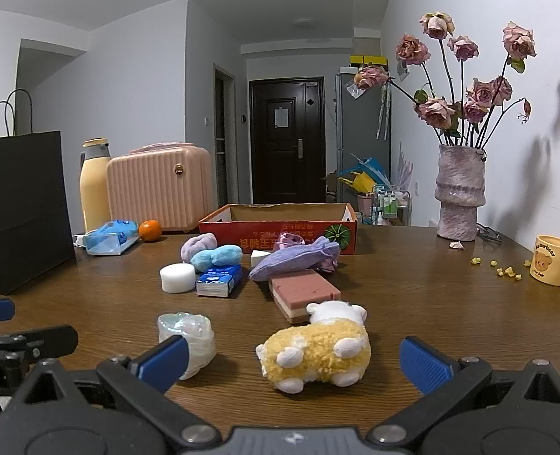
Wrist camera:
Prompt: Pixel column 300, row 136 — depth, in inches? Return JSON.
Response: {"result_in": 196.5}

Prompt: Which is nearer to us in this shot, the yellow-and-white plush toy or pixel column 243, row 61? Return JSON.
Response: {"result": "yellow-and-white plush toy"}

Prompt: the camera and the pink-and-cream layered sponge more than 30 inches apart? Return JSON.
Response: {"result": false}

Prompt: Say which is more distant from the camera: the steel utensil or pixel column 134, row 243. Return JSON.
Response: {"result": null}

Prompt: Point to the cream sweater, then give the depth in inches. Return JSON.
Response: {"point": null, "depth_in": null}

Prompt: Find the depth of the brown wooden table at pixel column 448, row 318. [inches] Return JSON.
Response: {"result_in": 14.9}

